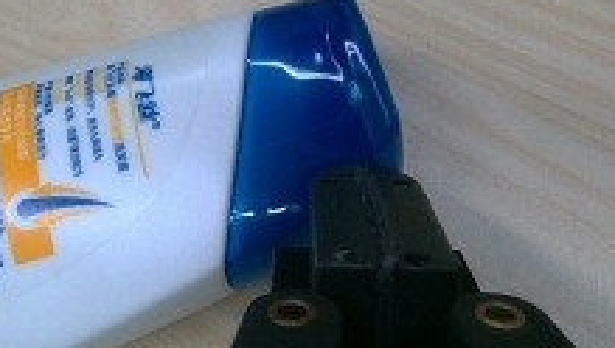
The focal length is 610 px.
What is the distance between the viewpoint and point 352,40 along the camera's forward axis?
0.11 meters

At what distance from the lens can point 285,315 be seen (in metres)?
0.07

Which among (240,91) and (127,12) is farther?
(127,12)

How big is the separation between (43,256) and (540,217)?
9.8 cm

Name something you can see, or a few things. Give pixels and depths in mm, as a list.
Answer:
- blue cap [313,119]: 108 mm

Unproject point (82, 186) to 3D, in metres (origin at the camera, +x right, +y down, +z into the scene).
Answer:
(-0.039, 0.002, 0.104)

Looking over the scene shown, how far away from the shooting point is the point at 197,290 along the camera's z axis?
0.372ft

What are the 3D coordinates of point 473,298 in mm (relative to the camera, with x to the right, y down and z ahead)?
(20, 15, 75)

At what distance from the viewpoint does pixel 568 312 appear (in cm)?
12.1

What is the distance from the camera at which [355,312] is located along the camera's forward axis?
7.7 centimetres

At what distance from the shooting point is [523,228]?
12.9cm

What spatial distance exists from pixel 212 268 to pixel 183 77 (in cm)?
3.5

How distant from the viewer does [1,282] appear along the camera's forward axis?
10.3cm

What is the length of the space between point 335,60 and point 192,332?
0.06m

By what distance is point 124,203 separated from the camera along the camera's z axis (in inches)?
4.13

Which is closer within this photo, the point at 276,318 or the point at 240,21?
the point at 276,318

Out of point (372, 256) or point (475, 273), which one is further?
point (475, 273)
